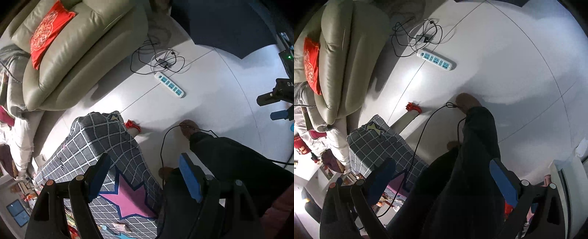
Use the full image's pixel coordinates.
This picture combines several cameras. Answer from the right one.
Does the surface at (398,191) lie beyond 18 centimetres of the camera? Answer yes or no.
Yes.
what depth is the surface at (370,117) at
Approx. 109.1 centimetres.
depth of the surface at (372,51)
Approx. 44.8 centimetres.
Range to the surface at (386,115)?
Approx. 96.6 centimetres.
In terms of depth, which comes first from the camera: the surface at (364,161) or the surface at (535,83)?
The surface at (364,161).
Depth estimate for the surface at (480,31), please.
Approx. 41.7 centimetres.
